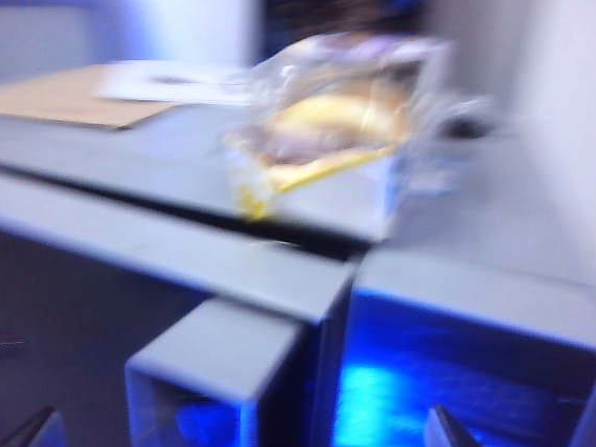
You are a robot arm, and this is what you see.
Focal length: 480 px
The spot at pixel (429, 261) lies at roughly 0.181 m from the camera.
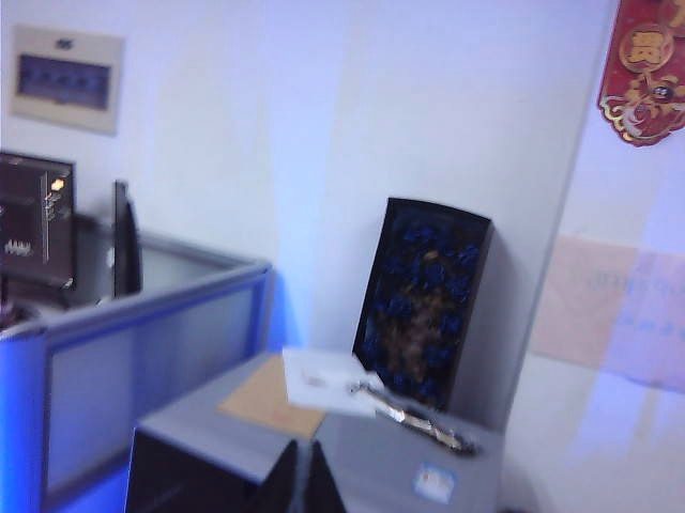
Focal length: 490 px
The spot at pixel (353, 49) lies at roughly 1.081 m from the camera.
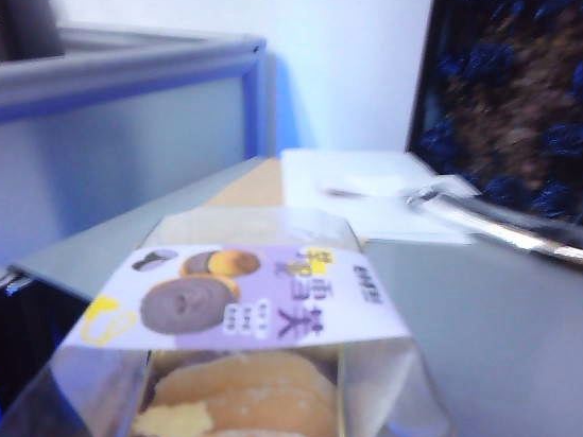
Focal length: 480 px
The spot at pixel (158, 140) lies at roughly 0.629 m from the camera.
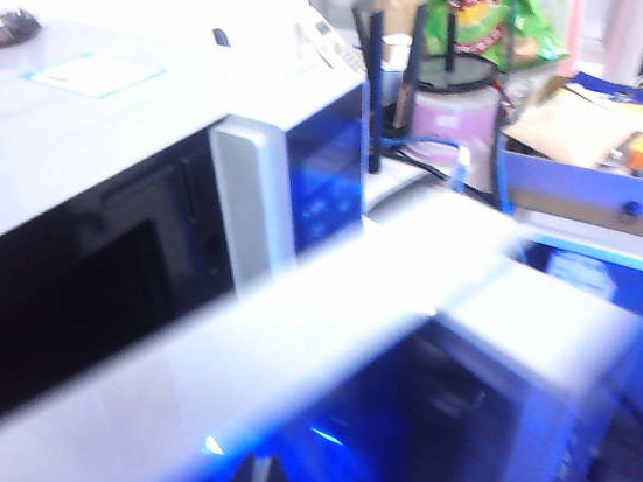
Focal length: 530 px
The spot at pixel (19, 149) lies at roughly 0.210 m from the camera.
